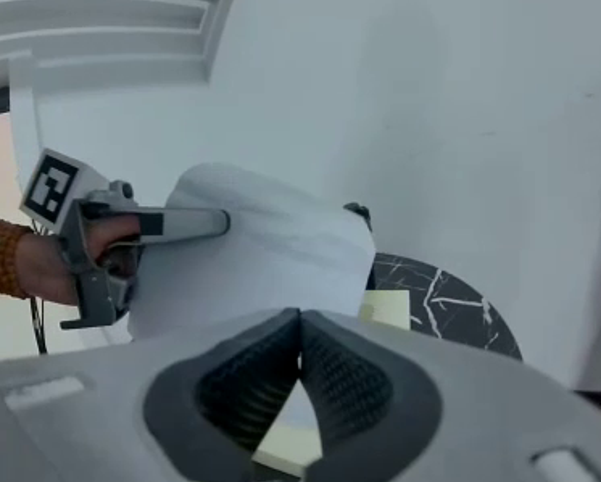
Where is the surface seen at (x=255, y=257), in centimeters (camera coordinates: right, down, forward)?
(-4.1, 1.5, 22.1)

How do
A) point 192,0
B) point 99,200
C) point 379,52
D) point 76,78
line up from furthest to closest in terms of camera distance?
point 192,0 > point 76,78 > point 379,52 > point 99,200

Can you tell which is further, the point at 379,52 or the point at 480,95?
the point at 379,52

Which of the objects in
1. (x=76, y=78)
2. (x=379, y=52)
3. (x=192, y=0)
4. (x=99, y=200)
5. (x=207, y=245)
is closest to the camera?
(x=99, y=200)

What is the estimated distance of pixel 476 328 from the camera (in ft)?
1.265

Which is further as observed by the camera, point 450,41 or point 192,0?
point 192,0

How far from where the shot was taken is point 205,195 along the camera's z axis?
0.747 feet

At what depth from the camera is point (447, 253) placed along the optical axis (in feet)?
2.388

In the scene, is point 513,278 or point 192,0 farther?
point 192,0

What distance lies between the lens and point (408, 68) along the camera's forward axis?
56.9 centimetres

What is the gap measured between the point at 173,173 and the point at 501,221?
4.716 feet

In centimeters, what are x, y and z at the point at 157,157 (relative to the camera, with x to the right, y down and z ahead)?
(-76.4, -42.1, 112.6)

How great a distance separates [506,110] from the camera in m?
0.460

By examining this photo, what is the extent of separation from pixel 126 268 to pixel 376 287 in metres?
0.528

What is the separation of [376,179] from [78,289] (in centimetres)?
81.1

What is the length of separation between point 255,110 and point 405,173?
0.764 metres

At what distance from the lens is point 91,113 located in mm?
854

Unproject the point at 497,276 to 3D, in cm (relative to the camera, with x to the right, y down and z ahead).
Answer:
(59.2, 12.9, 64.5)

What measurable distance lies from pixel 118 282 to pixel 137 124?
4.043ft

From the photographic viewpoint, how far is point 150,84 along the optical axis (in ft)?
3.355

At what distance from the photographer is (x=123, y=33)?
2.763 ft

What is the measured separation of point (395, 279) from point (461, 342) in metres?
0.244

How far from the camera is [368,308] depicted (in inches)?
17.84
